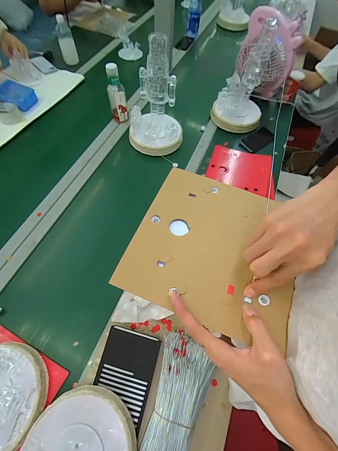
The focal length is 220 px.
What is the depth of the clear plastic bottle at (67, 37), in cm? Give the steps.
Edge pixels: (58, 14), (73, 65)
Physical size ≈ 27.2 cm
Apparent size = √((73 - 58)² + (65 - 14)²) = 53 px
Distance from the camera = focal length × physical size / apparent size = 220 × 27.2 / 53 = 112.9 cm
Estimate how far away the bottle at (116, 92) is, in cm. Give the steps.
Edge pixels: (110, 62), (122, 122)
Physical size ≈ 24.5 cm
Apparent size = √((122 - 110)² + (122 - 62)²) = 61 px
Distance from the camera = focal length × physical size / apparent size = 220 × 24.5 / 61 = 88.4 cm
